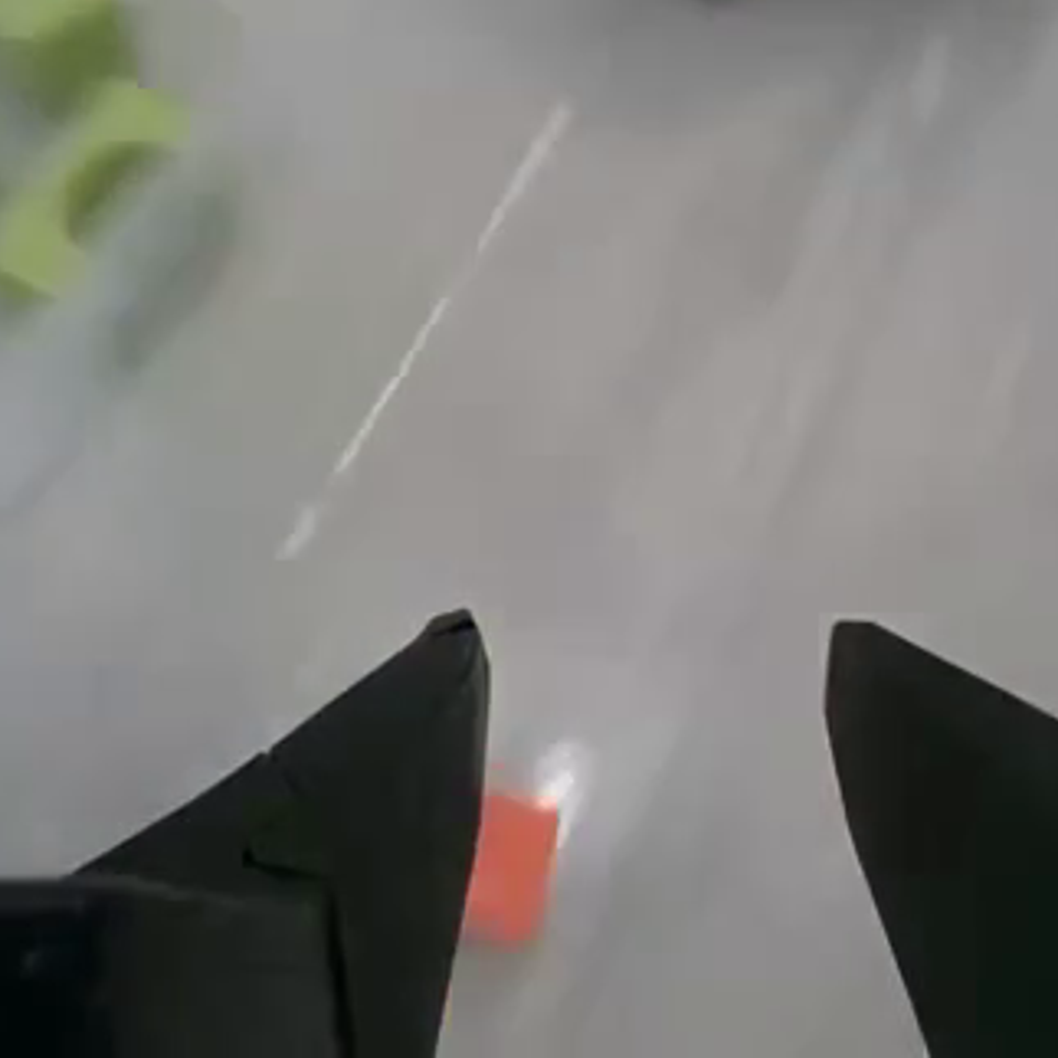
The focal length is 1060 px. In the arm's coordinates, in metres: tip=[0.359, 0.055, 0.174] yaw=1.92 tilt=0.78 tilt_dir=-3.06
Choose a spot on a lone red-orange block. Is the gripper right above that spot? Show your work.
Lone red-orange block: at (515, 866)
Where the gripper would land: (436, 814)
Gap right in the image ≈ 0.012 m
Gap up in the image ≈ -0.014 m
Image right, in the arm's axes = (cos(yaw), sin(yaw)) = (cos(1.92), sin(1.92)) = (-0.342, 0.940)
Image up, in the arm's axes = (-sin(yaw), cos(yaw)) = (-0.940, -0.342)
Move = gap right · image right + gap up · image up = 0.012 · (-0.342, 0.940) + (-0.014) · (-0.940, -0.342) = (0.009, 0.016) m
Goal = tip + move = (0.359, 0.055) + (0.009, 0.016) = (0.368, 0.071) m
Distance to move = √(0.009² + 0.016²) = 0.018 m
Lined up (within 0.02 m)? 0.018 < 0.02, so yes
